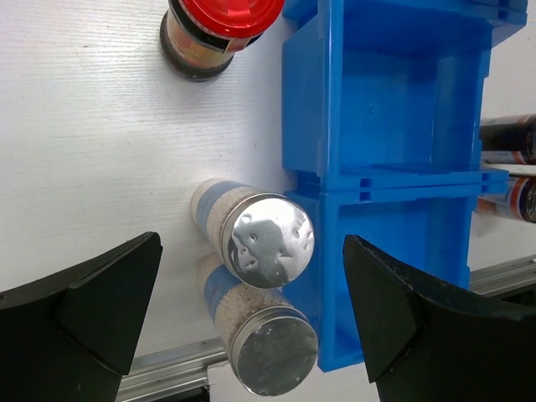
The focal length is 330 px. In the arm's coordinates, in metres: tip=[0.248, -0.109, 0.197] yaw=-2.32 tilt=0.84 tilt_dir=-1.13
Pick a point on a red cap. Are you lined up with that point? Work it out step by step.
Red cap: pixel (231, 18)
Spot straight below the gripper: (217, 220)
Error right in the image: about 0.006 m
Error up in the image: about 0.115 m
Image right, in the arm's axes = (cos(yaw), sin(yaw)) = (cos(-2.32), sin(-2.32)) = (-0.681, -0.732)
Image up, in the arm's axes = (-sin(yaw), cos(yaw)) = (0.732, -0.681)
Move = error right * image right + error up * image up = 0.006 * (-0.681, -0.732) + 0.115 * (0.732, -0.681) = (0.080, -0.083) m
Goal = tip + move = (0.248, -0.109) + (0.080, -0.083) = (0.328, -0.192) m
Length of the move = sqrt(0.080^2 + (-0.083)^2) = 0.115 m
Lined up (within 0.02 m)? 0.115 >= 0.02, so no
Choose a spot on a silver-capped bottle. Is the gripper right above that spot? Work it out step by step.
Silver-capped bottle: pixel (261, 234)
Spot straight below the gripper: (217, 220)
Error right in the image: about 0.020 m
Error up in the image: about -0.006 m
Image right, in the arm's axes = (cos(yaw), sin(yaw)) = (cos(-2.32), sin(-2.32)) = (-0.681, -0.732)
Image up, in the arm's axes = (-sin(yaw), cos(yaw)) = (0.732, -0.681)
Move = error right * image right + error up * image up = 0.020 * (-0.681, -0.732) + (-0.006) * (0.732, -0.681) = (-0.018, -0.011) m
Goal = tip + move = (0.248, -0.109) + (-0.018, -0.011) = (0.230, -0.120) m
Length of the move = sqrt((-0.018)^2 + (-0.011)^2) = 0.021 m
Lined up (within 0.02 m)? 0.021 >= 0.02, so no
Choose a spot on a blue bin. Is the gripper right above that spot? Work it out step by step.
Blue bin: pixel (383, 75)
Spot straight below the gripper: (217, 220)
Error right in the image: about 0.224 m
Error up in the image: about 0.135 m
Image right, in the arm's axes = (cos(yaw), sin(yaw)) = (cos(-2.32), sin(-2.32)) = (-0.681, -0.732)
Image up, in the arm's axes = (-sin(yaw), cos(yaw)) = (0.732, -0.681)
Move = error right * image right + error up * image up = 0.224 * (-0.681, -0.732) + 0.135 * (0.732, -0.681) = (-0.054, -0.256) m
Goal = tip + move = (0.248, -0.109) + (-0.054, -0.256) = (0.194, -0.365) m
Length of the move = sqrt((-0.054)^2 + (-0.256)^2) = 0.262 m
Lined up (within 0.02 m)? 0.262 >= 0.02, so no
